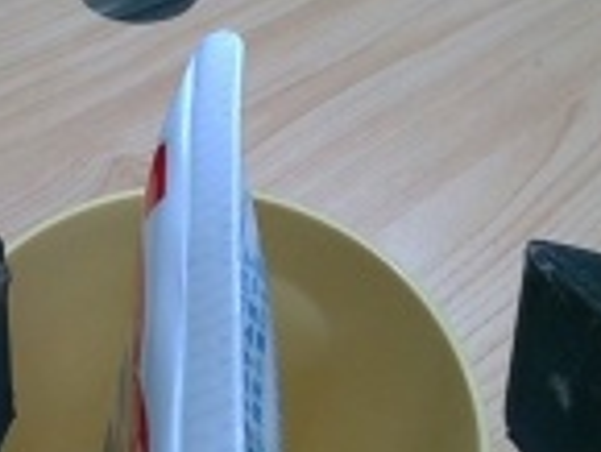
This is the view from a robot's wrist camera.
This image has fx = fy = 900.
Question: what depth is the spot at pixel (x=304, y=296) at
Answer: Approx. 173 mm

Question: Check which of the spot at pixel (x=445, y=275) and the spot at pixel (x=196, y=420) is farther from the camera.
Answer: The spot at pixel (x=445, y=275)

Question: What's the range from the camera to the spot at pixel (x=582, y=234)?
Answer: Approx. 306 mm

